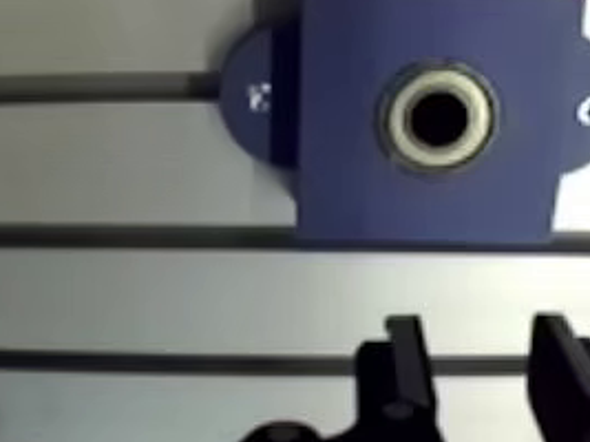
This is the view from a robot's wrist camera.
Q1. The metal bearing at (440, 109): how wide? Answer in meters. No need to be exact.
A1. 0.03 m

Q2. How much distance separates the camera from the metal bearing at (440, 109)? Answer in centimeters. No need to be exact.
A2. 22 cm

